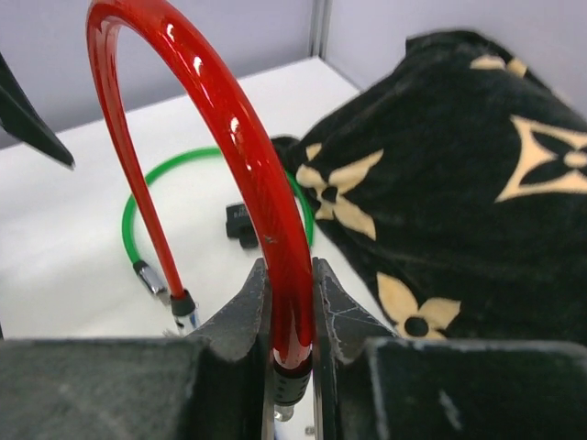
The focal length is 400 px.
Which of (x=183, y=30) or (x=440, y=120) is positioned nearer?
(x=183, y=30)

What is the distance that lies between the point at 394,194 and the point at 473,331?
171mm

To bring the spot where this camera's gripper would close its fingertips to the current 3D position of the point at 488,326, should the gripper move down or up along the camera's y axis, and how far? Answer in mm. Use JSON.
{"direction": "down", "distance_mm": 92}

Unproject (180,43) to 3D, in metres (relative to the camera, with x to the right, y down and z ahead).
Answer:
(-0.027, -0.042, 0.095)

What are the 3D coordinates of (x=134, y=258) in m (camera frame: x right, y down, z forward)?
(-0.213, 0.051, 0.535)

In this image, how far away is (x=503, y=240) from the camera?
386 mm

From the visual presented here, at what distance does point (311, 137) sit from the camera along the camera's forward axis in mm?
569

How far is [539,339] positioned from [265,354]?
37.4cm

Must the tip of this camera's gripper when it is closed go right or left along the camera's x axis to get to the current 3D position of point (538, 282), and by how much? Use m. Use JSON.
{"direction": "right", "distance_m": 0.228}

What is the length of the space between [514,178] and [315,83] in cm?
52.8

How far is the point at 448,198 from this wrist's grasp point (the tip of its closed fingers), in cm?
32.0

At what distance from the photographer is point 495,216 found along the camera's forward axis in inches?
15.51

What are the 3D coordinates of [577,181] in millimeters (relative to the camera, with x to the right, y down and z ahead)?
(279, -38, 382)

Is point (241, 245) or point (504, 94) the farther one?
point (241, 245)

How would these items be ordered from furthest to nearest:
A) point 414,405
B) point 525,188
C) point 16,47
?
point 16,47, point 525,188, point 414,405

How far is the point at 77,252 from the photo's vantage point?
0.545 meters

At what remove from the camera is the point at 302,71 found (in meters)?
0.855

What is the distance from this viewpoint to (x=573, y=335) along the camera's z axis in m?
0.343

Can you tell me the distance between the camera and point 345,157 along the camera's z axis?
49.7 centimetres

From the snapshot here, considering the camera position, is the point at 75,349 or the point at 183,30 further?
the point at 183,30

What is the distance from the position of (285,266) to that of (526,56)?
0.603m

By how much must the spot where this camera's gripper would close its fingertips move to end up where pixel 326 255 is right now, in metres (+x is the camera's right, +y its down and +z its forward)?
(0.046, 0.033, 0.412)

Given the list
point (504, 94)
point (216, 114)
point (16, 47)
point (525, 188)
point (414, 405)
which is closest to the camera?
point (414, 405)

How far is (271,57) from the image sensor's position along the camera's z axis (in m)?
0.875

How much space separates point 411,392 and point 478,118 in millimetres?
472

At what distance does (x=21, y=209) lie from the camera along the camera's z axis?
23.09 inches
